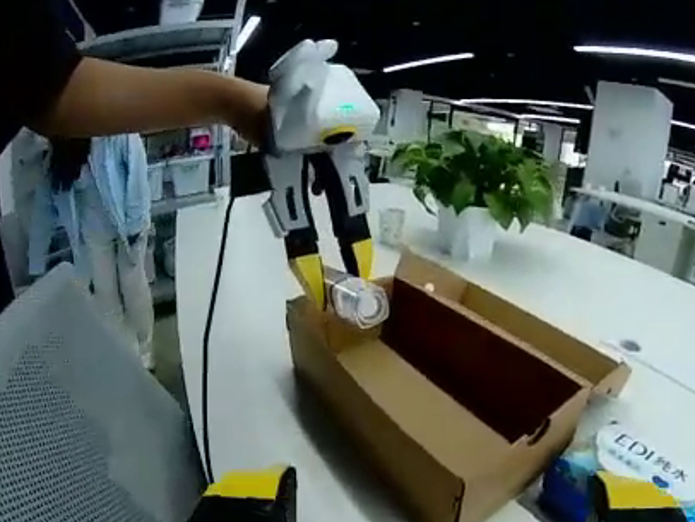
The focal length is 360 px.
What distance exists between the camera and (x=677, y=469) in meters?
0.150

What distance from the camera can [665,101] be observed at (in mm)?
3423

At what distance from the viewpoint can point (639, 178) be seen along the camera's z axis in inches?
150.67

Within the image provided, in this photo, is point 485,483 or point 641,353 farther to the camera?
point 641,353

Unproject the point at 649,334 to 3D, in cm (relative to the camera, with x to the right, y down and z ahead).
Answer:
(51.8, 11.8, 45.7)

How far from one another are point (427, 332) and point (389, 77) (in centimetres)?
623.7

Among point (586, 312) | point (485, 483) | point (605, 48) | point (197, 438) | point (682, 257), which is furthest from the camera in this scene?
point (605, 48)

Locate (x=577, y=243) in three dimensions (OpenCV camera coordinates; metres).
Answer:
(0.729, -0.073, 0.992)

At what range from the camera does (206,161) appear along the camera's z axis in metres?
2.199

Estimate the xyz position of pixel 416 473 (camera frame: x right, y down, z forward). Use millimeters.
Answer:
(41, 145, 213)

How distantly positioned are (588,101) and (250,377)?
6228 millimetres

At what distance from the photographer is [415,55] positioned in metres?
5.002

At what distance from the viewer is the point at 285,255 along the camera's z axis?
0.841 meters

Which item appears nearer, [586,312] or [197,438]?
[197,438]

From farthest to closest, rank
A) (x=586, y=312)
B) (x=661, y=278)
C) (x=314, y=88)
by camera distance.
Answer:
(x=661, y=278), (x=586, y=312), (x=314, y=88)

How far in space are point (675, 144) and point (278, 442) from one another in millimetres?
6912

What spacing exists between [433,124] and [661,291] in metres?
5.479

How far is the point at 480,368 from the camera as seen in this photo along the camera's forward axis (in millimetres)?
345

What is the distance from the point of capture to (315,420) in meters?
0.348

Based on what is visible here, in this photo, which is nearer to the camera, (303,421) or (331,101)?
(331,101)

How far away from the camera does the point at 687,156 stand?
3.829 m

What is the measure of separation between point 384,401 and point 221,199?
52.95 inches

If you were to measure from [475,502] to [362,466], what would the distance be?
12.4cm
